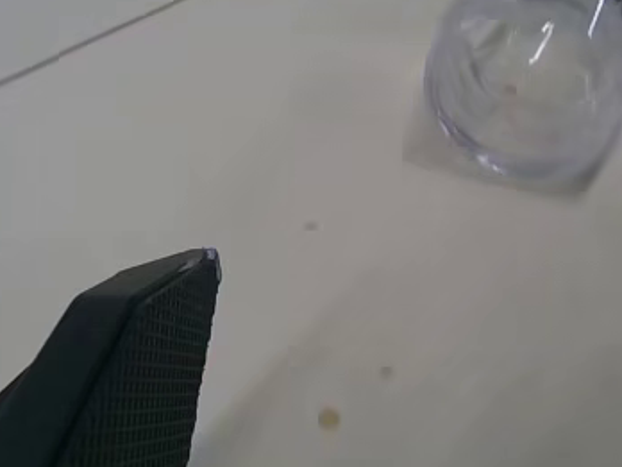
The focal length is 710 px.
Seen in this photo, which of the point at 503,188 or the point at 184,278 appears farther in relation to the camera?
the point at 503,188

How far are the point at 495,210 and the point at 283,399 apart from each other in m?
0.086

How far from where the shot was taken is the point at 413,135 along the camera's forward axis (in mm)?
234

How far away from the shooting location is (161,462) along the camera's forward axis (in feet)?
0.268

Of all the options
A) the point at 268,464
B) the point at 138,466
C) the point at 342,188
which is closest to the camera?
the point at 138,466

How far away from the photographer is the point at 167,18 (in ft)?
0.990

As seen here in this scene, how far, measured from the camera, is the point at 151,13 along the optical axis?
30.7 cm

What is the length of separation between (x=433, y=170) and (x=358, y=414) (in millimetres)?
88

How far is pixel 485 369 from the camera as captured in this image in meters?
0.169

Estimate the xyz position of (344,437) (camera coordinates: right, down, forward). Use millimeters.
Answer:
(8, 47, 163)

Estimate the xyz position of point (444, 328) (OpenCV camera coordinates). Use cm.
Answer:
(3.4, 2.4, 18.0)

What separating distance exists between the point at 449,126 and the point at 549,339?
89mm

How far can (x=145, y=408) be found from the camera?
7.8cm

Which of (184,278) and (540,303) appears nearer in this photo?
(184,278)

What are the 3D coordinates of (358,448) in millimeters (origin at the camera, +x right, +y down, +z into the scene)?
(11, 48, 160)

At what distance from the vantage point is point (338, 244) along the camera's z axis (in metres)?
0.204

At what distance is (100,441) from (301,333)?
0.385ft

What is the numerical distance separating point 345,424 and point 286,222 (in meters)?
0.068

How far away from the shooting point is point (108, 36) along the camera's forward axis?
29.4 centimetres

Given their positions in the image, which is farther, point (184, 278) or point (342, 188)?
point (342, 188)

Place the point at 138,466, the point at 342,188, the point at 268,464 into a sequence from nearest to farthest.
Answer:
the point at 138,466
the point at 268,464
the point at 342,188

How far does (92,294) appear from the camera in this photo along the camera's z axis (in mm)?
82
